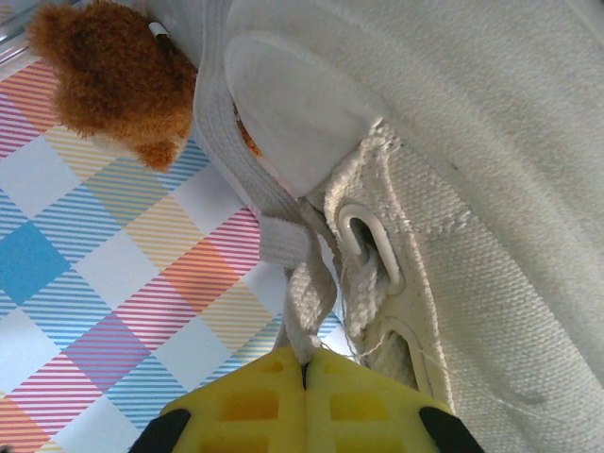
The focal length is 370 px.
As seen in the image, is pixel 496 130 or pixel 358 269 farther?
pixel 358 269

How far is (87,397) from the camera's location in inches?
21.41

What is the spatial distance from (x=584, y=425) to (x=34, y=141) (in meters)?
0.654

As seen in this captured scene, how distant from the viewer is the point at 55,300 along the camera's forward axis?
1.757ft

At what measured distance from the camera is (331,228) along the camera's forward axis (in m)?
0.086

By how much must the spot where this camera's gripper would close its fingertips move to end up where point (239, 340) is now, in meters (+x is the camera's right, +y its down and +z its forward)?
(-0.097, 0.148, 0.511)

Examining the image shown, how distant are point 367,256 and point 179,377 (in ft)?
1.899

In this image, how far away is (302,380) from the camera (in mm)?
73

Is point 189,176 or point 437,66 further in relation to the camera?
point 189,176

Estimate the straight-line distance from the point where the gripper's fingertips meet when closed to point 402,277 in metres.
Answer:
0.035

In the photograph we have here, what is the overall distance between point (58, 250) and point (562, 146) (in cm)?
61.9

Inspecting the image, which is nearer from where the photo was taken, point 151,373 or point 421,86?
point 421,86

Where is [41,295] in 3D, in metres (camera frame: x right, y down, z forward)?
(-0.371, 0.098, 0.531)

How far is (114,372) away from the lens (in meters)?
0.554

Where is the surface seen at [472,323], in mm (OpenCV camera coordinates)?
(35, 19, 74)

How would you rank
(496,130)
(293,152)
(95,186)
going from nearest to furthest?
(496,130), (293,152), (95,186)

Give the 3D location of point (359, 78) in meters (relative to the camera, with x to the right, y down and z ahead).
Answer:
(0.011, -0.026, 0.065)

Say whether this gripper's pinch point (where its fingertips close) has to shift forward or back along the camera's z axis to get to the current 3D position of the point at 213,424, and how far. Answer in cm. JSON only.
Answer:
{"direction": "back", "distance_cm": 3.3}

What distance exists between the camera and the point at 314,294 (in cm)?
9.6

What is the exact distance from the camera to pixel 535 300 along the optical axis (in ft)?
0.220

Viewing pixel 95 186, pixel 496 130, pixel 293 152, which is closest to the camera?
pixel 496 130

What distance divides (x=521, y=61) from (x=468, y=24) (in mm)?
11

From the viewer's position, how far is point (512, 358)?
7.2cm

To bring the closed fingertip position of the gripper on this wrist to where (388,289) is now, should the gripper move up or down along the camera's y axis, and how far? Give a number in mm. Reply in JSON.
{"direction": "up", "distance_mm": 21}

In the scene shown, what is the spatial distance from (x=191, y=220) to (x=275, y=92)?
535mm

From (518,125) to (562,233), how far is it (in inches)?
0.78

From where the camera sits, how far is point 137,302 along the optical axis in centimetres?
56.4
